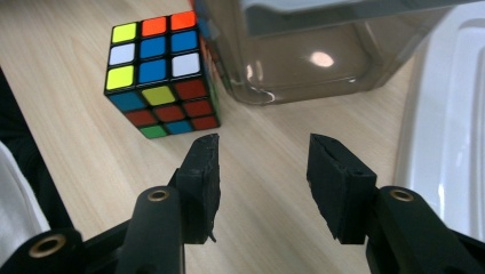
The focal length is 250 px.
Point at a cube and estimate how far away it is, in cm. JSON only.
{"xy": [159, 73], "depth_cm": 13.4}
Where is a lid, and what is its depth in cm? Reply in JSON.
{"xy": [446, 142], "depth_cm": 15.1}
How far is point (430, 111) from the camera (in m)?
0.16
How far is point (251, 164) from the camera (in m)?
0.17
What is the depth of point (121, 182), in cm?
17.0
